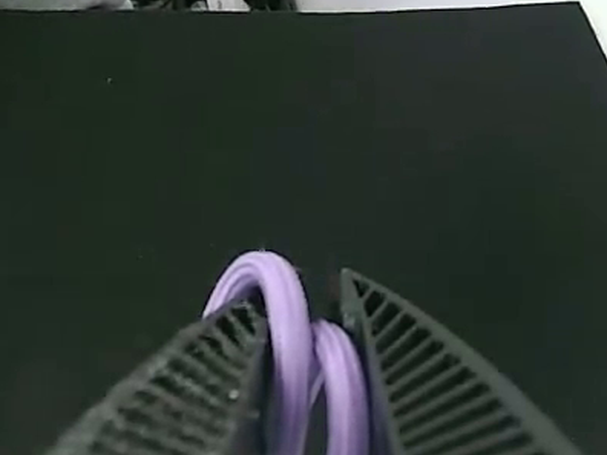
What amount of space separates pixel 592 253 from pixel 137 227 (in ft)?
0.833

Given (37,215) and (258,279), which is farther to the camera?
(37,215)

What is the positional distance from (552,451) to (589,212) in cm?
34.9

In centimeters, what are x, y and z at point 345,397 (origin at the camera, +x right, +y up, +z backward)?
(0.7, -2.6, -10.9)

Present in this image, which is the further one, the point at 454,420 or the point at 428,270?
the point at 428,270

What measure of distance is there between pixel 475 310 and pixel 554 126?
0.446 ft

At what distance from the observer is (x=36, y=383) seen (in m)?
0.333

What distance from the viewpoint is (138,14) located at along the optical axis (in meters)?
0.414

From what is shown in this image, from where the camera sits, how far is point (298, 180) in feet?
1.270

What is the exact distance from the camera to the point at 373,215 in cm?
38.5

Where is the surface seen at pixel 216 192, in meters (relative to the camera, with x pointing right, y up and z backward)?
(-0.046, 0.019, -0.378)

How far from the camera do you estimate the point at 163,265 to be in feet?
1.182

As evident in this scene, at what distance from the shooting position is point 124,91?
1.293 ft

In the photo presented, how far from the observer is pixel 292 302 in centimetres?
11.7

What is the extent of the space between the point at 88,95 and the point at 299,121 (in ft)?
0.382

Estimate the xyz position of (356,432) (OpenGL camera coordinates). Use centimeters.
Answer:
(0.8, -3.1, -10.9)

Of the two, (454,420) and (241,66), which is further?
(241,66)

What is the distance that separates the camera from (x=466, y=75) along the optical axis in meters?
0.429

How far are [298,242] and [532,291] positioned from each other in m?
0.133

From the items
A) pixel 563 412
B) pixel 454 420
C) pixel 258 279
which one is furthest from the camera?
pixel 563 412

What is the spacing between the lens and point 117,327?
0.346 meters

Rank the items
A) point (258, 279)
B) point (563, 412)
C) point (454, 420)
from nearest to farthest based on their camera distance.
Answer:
point (454, 420) < point (258, 279) < point (563, 412)

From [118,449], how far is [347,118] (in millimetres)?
332
